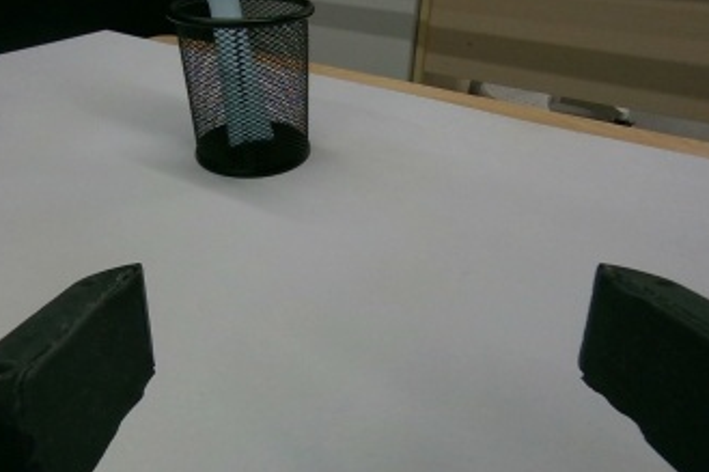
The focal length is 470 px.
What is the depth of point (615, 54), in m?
1.190
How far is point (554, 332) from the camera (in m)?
0.205
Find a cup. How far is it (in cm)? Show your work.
Pixel: (244, 85)
Edge pixels: (186, 85), (307, 85)
Apparent span = 307 − 186 = 121 px
Actual span ≈ 7.6 cm
Distance from the camera = focal length × actual span / apparent span = 470 × 7.6 / 121 = 29.5 cm
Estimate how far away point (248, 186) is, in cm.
30.5
